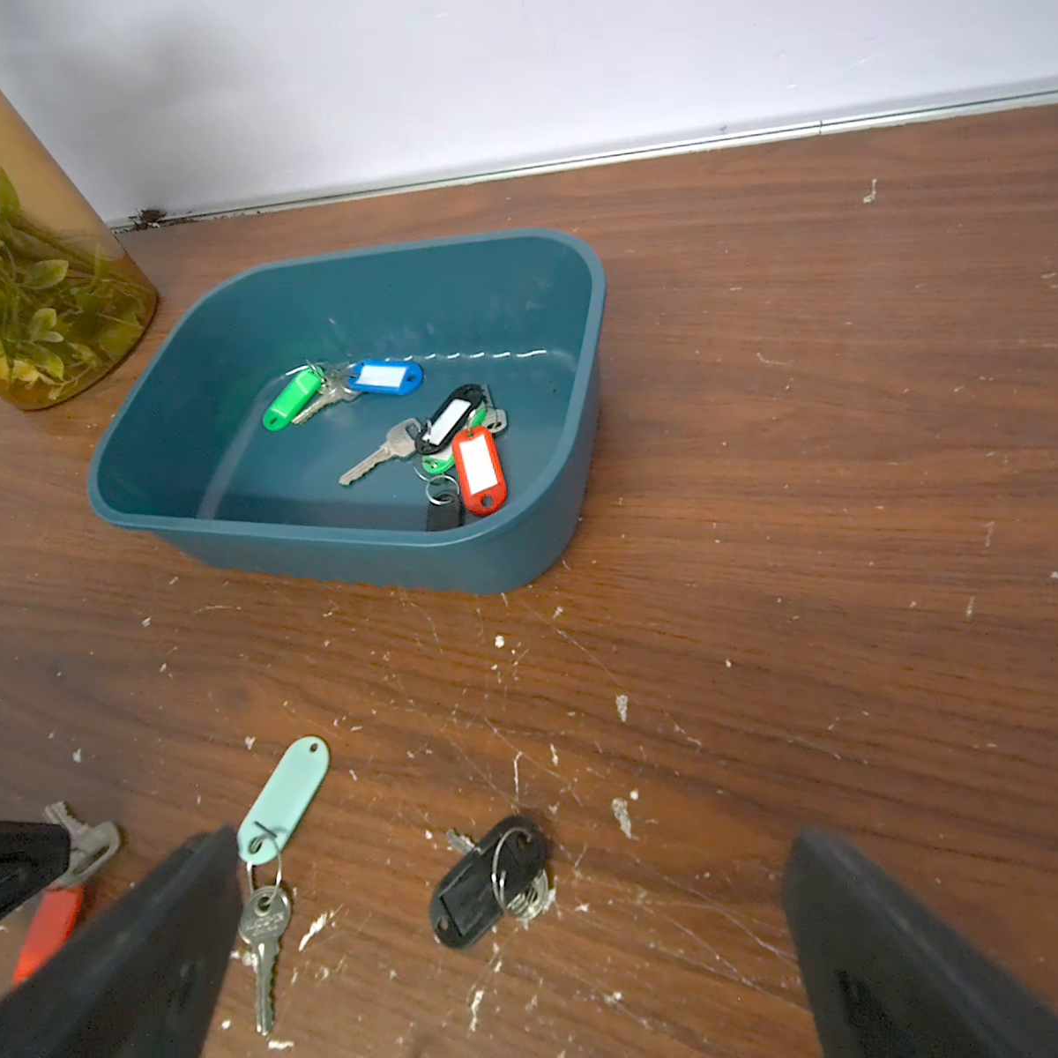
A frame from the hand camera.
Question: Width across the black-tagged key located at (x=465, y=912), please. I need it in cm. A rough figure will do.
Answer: Around 2 centimeters, I'd say.

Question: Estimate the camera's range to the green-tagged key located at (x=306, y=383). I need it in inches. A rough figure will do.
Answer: Looks like 15 inches.

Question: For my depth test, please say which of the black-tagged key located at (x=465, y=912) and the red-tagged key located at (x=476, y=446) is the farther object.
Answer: I think the red-tagged key.

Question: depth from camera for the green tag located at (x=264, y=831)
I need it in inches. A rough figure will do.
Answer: Roughly 10 inches.

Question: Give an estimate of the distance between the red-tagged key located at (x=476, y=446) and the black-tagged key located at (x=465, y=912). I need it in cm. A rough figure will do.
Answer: Close to 19 centimeters.

